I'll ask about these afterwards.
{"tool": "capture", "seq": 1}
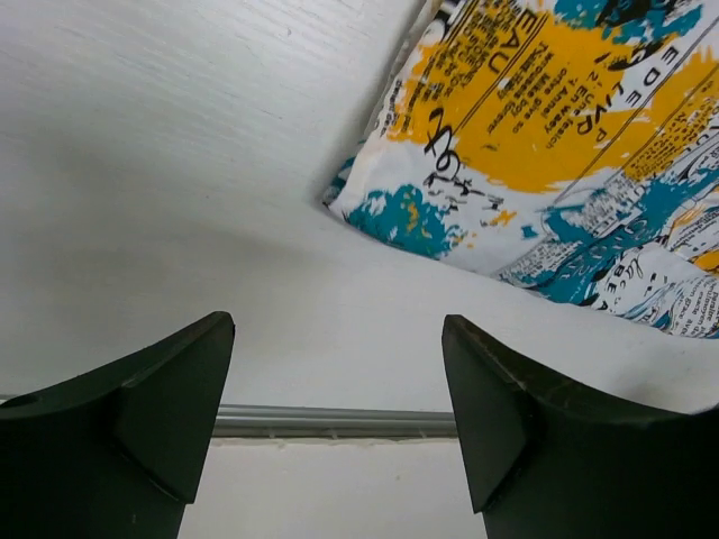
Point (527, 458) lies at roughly 7.7 centimetres from the camera.
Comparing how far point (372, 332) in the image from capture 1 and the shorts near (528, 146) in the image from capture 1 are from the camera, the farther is point (372, 332) in the image from capture 1.
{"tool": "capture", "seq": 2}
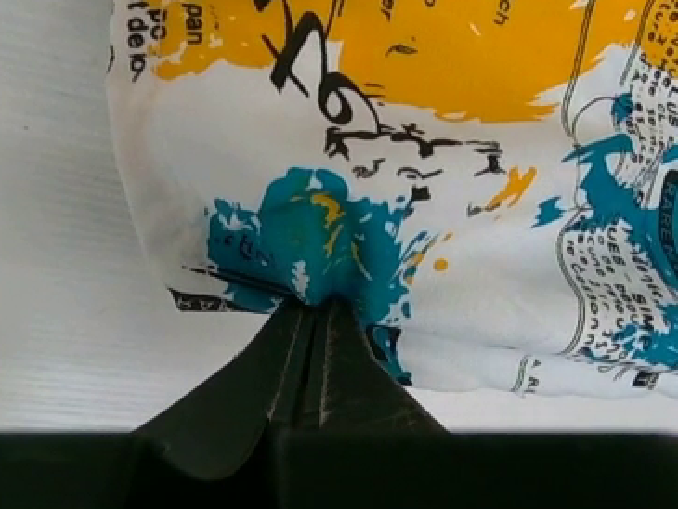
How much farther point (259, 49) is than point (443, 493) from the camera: 13.1 centimetres.
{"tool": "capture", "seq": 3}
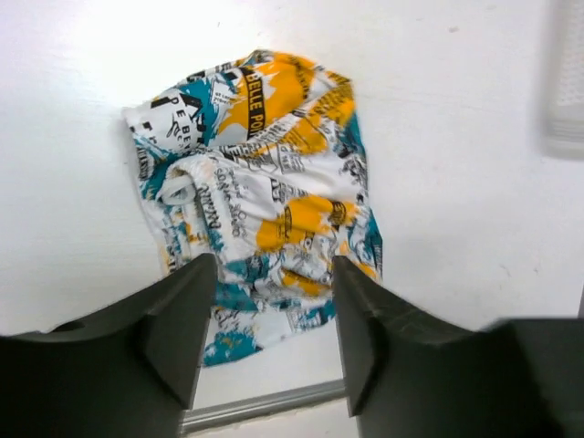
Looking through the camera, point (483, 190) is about 52.7 centimetres away.
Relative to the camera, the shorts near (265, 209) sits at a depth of 36.2 centimetres.
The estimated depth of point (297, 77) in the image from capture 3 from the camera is 36.3 centimetres.
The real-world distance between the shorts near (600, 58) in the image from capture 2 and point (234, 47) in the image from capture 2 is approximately 9.0 centimetres.
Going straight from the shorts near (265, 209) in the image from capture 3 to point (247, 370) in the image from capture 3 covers 21.1 centimetres.
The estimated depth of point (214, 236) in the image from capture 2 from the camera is 15.9 centimetres.
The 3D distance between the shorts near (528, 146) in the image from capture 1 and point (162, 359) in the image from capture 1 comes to 19.7 centimetres.
